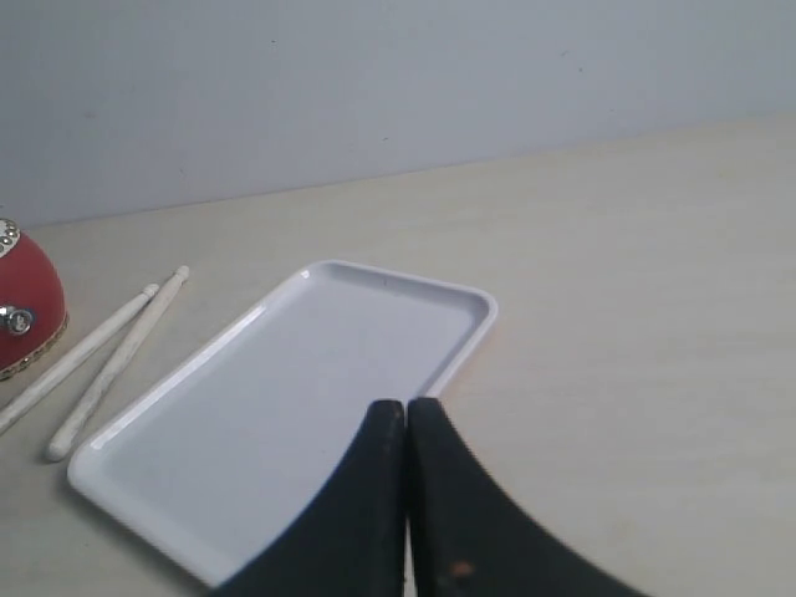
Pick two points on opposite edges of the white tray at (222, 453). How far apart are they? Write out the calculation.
Real size ≈ 25.7 cm
Edge pixels: (132, 529), (436, 282)
Size in pixels = √((436 − 132)² + (529 − 282)²) = 392 px
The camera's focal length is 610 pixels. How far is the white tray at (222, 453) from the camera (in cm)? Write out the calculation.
Distance = focal length × real size / size in pixels = 610 × 25.7 / 392 = 40.0 cm
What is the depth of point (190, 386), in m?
0.44
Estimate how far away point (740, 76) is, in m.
0.60
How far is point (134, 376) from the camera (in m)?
0.47
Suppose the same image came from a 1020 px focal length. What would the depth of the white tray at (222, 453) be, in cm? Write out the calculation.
Distance = focal length × real size / size in pixels = 1020 × 25.7 / 392 = 66.9 cm
